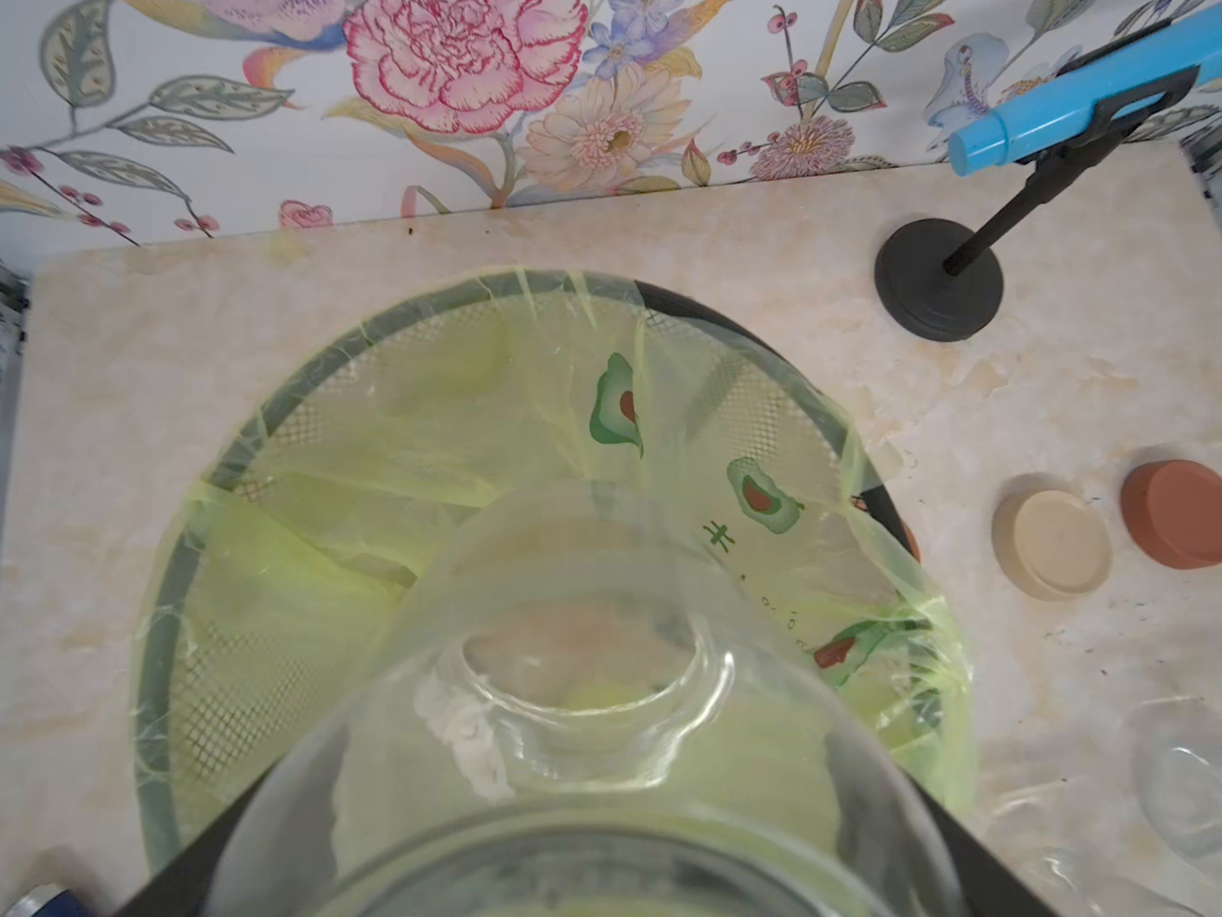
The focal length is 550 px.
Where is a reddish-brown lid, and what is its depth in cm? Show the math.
Position in the image: (1182, 510)
Opposite edges: (1183, 460), (1183, 568)
Span in pixels = 568 - 460 = 108 px
Actual span ≈ 8.3 cm
Depth = focal length * actual span / span in pixels = 550 * 8.3 / 108 = 42.3 cm
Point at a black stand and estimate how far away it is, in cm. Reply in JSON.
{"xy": [938, 270], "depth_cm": 48.5}
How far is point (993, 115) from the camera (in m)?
0.32
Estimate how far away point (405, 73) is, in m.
0.37
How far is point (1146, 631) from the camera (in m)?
0.43
